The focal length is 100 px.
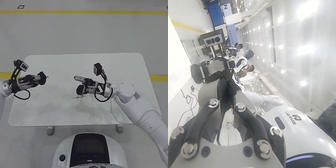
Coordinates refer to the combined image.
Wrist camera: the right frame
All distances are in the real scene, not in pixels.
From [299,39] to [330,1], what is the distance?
1284 millimetres

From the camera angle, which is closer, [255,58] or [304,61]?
[304,61]

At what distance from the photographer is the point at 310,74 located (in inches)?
172.83

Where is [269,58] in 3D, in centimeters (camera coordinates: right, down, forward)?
(99.0, -159.5, 651.8)

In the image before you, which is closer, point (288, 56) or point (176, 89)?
point (176, 89)

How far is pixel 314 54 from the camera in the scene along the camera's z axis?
4.064 meters

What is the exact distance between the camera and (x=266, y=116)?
57.1cm

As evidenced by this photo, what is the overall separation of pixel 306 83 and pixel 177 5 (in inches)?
200.37

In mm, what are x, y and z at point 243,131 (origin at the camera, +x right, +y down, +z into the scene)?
(-8, 40, 83)

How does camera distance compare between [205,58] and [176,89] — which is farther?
[205,58]

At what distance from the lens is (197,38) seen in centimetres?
280.3

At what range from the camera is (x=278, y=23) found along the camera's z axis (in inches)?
203.63

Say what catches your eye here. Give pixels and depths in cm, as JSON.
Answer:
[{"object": "small white sign", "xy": [225, 7], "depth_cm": 518.5}, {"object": "grey plate", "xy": [226, 153], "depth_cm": 5.7}]

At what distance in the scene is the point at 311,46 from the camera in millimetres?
4084

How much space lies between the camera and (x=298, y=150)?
1.393ft

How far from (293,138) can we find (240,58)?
91.24 inches

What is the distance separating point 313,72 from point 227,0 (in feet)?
17.462

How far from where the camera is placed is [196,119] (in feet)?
0.227
